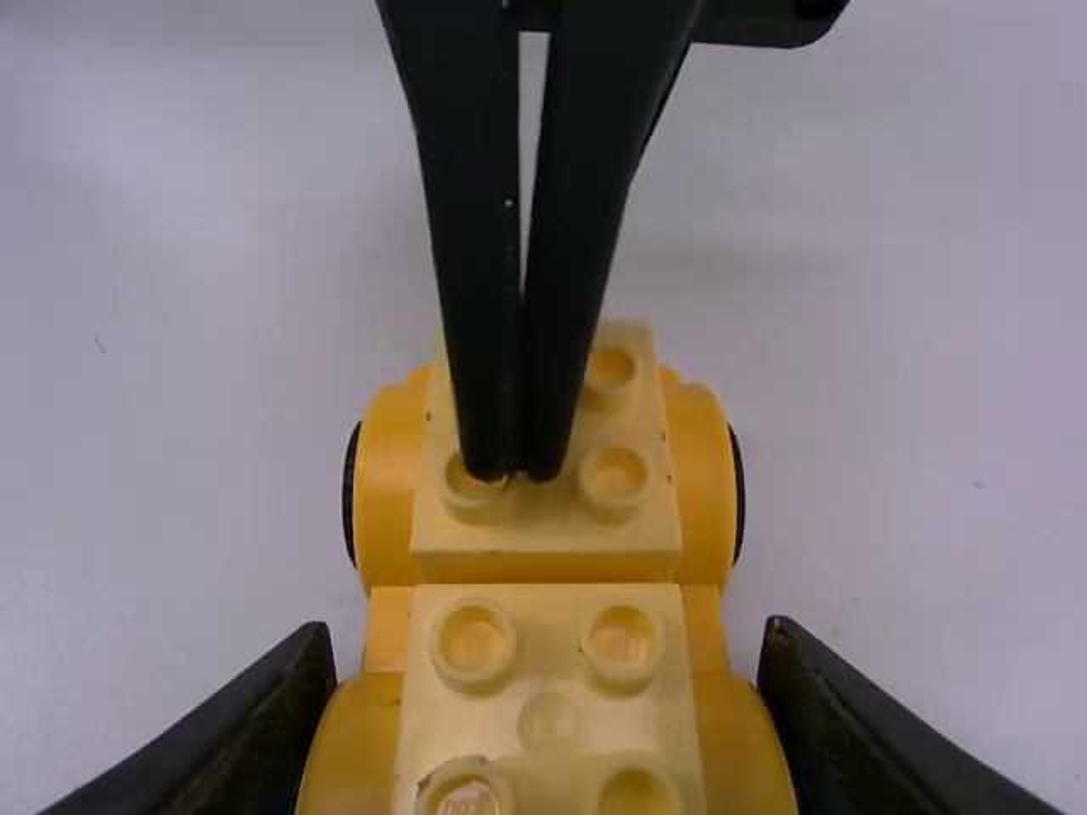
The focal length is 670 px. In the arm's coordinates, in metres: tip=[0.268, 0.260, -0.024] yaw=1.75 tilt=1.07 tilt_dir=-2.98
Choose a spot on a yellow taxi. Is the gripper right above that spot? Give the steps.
Yellow taxi: at (544, 508)
Spot straight below the gripper: (550, 659)
Error right in the picture ≈ -0.001 m
Error up in the picture ≈ 0.010 m
Picture right, in the arm's axes = (cos(yaw), sin(yaw)) = (cos(1.75), sin(1.75)) = (-0.178, 0.984)
Picture up, in the arm's axes = (-sin(yaw), cos(yaw)) = (-0.984, -0.178)
Move = error right · picture right + error up · picture up = -0.001 · (-0.178, 0.984) + 0.010 · (-0.984, -0.178) = (-0.010, -0.003) m
Target = tip + move = (0.268, 0.260) + (-0.010, -0.003) = (0.258, 0.257) m
Length of the move = √((-0.010)² + (-0.003)²) = 0.010 m
Lined up (within 0.02 m)? 0.010 < 0.02, so yes
